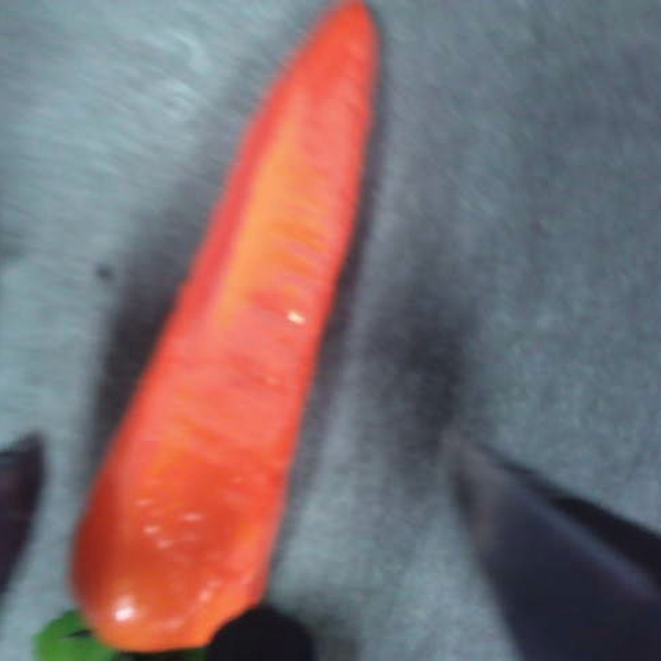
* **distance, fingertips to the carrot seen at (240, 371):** 2 centimetres
